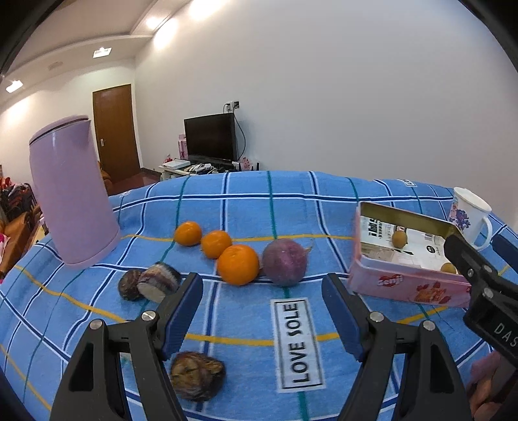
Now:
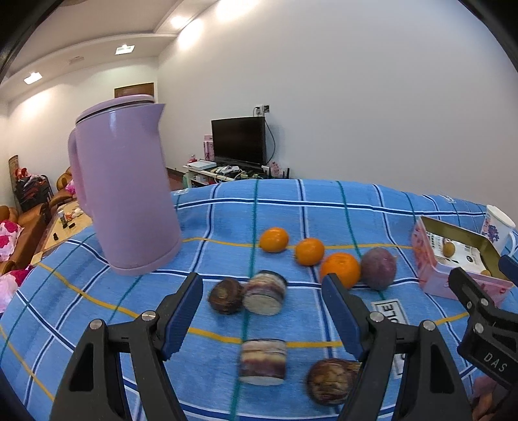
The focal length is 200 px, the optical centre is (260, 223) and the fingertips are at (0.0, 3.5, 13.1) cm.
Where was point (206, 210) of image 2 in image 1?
[140, 209]
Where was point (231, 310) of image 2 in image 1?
[130, 296]
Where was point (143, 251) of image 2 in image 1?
[83, 248]
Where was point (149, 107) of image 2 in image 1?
[80, 125]
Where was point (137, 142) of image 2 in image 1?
[71, 157]
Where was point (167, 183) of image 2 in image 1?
[105, 189]
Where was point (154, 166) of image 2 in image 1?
[89, 177]
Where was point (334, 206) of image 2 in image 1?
[258, 197]
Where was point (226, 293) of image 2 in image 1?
[127, 282]
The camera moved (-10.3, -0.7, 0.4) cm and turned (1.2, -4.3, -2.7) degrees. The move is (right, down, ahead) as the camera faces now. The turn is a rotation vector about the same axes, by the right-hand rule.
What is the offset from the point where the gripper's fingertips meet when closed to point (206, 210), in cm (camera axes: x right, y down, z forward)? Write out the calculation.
Same point in image 1: (140, 209)
Lens distortion: too large to triangulate
Depth ≈ 33.6 cm
Right of the camera ≈ -9.4 cm
Down from the camera ≈ -2.1 cm
Offset = (right, down, depth) − fingertips = (-9.4, -2.1, 33.6) − (0.0, 3.5, 13.1) = (-9.4, -5.6, 20.5) cm
Would closing now pinch that exact spot? no
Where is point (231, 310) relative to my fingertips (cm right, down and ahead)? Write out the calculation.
Same point in image 1: (130, 296)
Lens distortion: too large to triangulate
Depth ≈ 17.8 cm
Right of the camera ≈ -2.8 cm
Down from the camera ≈ 8.4 cm
Offset = (right, down, depth) − fingertips = (-2.8, 8.4, 17.8) − (0.0, 3.5, 13.1) = (-2.8, 4.9, 4.7) cm
Would closing now pinch that exact spot? no
